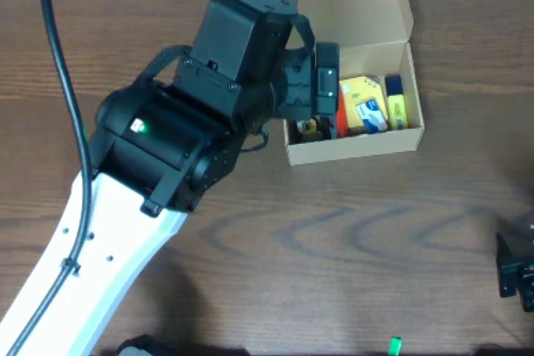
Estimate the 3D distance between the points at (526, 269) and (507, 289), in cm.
5.0
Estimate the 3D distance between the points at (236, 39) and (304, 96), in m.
0.148
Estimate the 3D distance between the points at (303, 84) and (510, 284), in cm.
38.2
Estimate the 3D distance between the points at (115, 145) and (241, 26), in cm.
11.1
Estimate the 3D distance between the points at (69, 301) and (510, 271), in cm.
51.6
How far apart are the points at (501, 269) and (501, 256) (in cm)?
1.6
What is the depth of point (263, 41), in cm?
43.5
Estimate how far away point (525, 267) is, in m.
0.721
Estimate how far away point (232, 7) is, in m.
0.412
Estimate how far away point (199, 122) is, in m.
0.406
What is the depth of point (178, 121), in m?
0.402
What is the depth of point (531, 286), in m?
0.725
